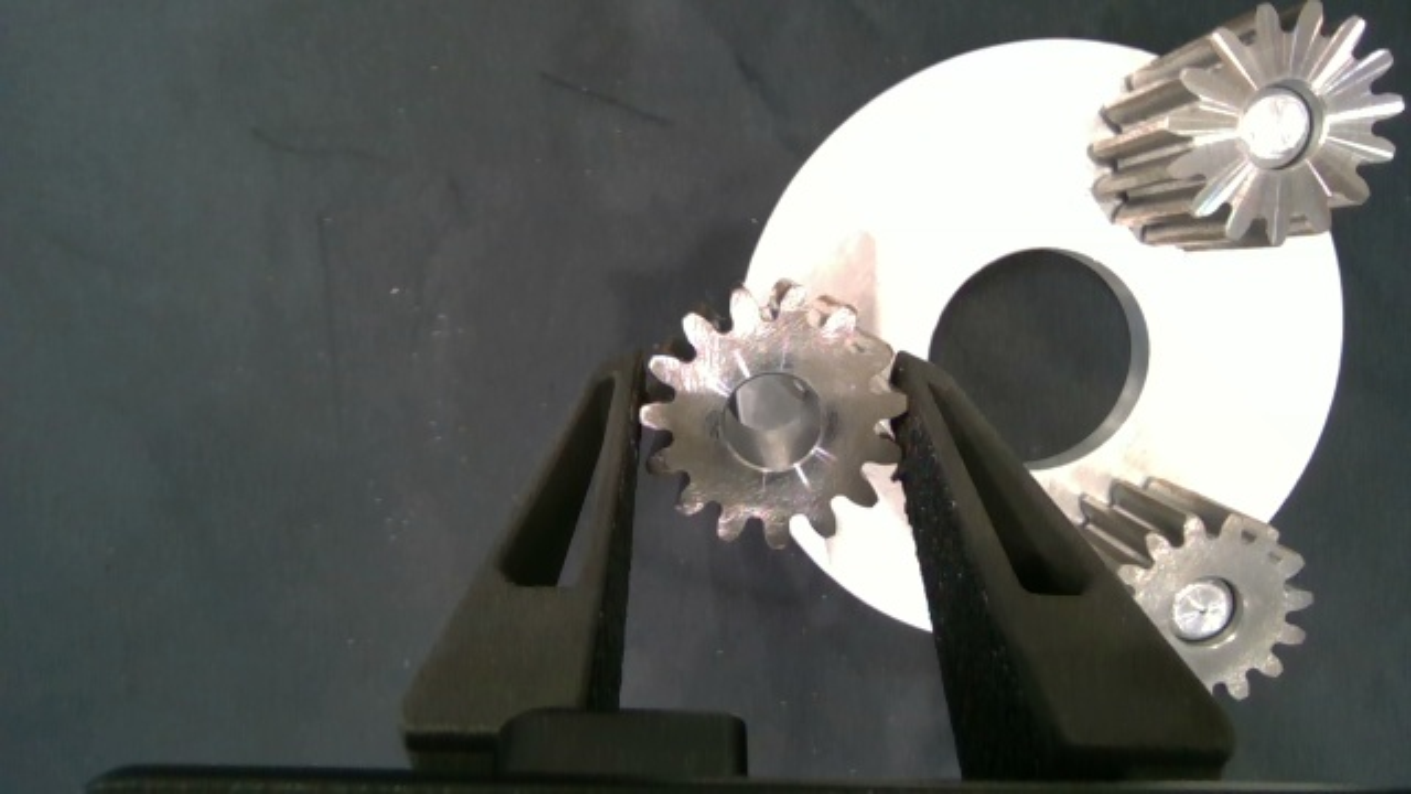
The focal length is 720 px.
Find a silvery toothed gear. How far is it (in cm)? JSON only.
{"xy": [777, 415], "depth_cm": 11.2}
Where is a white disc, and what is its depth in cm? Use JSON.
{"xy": [942, 186], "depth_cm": 15.8}
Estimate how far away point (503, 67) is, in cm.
16.0
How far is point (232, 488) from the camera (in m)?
0.175
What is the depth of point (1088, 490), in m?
0.169
